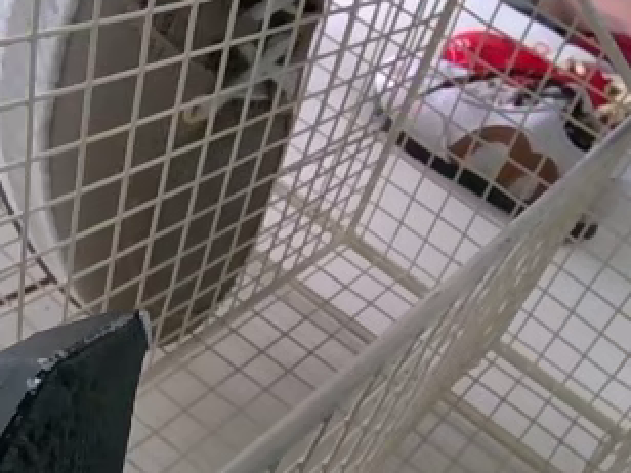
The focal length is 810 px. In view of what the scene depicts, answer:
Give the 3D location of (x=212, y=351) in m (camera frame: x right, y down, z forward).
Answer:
(-0.039, 0.044, 0.307)

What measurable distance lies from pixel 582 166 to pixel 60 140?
132 mm

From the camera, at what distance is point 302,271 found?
1.181ft

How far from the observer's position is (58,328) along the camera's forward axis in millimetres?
88

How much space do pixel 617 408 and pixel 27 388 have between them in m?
0.332

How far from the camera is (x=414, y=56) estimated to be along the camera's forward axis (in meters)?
0.296

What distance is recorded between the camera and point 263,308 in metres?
0.335

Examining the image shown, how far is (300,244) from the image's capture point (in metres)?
0.364

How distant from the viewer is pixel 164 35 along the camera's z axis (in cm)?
19.7

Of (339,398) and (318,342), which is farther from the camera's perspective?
(318,342)

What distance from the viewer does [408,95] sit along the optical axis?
0.291 m

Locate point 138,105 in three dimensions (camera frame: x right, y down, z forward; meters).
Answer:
(-0.040, -0.030, 0.188)

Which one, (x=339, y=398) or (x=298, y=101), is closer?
(x=339, y=398)

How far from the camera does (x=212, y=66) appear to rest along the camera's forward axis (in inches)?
8.29

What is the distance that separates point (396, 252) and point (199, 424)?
15.3 centimetres

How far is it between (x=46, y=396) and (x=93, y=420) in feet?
0.042

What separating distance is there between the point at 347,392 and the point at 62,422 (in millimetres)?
69

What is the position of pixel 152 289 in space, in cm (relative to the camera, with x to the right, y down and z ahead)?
(-5.2, 1.7, 26.0)

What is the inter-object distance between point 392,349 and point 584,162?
9.5 cm

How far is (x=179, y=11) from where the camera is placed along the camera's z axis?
195mm
